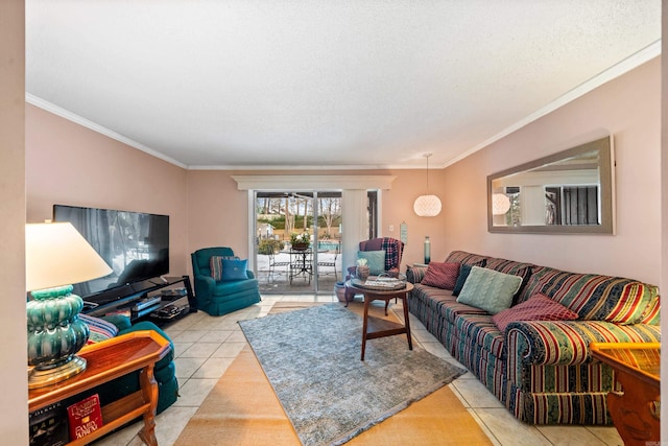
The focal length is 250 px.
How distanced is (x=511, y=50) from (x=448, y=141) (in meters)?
1.83

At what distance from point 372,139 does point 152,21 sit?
2.46 m

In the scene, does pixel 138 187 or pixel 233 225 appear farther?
pixel 233 225

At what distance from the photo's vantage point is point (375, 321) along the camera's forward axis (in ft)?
10.2

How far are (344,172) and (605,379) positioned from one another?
4.01 metres

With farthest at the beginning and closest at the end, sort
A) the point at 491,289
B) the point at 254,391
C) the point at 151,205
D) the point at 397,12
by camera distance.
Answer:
the point at 151,205 > the point at 491,289 > the point at 254,391 > the point at 397,12

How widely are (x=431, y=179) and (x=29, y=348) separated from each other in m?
5.09

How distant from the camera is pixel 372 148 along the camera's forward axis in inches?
147

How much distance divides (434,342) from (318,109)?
9.04ft

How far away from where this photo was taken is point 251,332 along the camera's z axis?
3.09m

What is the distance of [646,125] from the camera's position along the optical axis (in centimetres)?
172

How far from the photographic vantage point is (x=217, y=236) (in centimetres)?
473

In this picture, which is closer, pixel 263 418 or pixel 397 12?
pixel 397 12

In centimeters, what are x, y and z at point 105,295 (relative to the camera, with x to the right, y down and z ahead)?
(-239, 75, 264)

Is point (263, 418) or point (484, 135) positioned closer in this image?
point (263, 418)

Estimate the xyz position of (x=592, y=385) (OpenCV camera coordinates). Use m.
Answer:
(1.66, 1.05, 1.62)

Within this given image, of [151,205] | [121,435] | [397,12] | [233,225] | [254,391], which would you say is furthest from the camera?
[233,225]

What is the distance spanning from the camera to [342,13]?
4.40 feet

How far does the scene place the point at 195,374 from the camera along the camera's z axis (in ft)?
7.39

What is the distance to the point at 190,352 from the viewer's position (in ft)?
8.65

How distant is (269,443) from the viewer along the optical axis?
1.54 m

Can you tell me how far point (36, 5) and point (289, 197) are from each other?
3.80 metres

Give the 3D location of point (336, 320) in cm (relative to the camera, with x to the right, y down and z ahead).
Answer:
(4, 133, 347)
